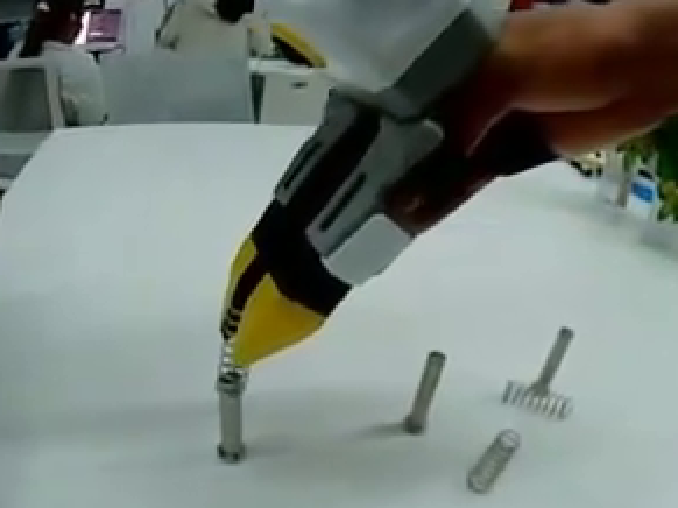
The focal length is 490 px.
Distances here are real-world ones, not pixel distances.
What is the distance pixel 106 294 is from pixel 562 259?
567mm

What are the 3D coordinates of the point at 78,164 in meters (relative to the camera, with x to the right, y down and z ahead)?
(-0.435, -0.162, 0.731)

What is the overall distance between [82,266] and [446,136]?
1.292 feet

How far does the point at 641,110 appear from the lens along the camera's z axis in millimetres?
166

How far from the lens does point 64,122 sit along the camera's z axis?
1.599m

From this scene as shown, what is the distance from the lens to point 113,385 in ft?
0.977

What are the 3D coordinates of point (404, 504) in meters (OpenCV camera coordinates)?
(0.033, 0.136, 0.243)

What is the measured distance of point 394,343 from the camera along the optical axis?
1.278ft

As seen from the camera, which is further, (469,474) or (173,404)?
(173,404)

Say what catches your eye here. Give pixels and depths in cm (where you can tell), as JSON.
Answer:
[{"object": "short metal pin", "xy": [231, 425], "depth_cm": 24.5}, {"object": "small spring", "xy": [231, 364]}]

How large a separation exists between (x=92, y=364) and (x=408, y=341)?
0.249 meters

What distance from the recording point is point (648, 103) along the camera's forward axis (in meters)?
0.163

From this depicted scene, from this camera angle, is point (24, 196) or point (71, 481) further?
point (24, 196)

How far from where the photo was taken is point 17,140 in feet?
5.243

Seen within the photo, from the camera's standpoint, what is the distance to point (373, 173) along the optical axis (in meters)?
0.179

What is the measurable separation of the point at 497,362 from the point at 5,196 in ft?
2.168

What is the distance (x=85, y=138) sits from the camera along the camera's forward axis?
88.6 centimetres

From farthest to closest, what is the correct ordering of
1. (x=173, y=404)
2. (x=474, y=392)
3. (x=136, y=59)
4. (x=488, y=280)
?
(x=136, y=59), (x=488, y=280), (x=474, y=392), (x=173, y=404)
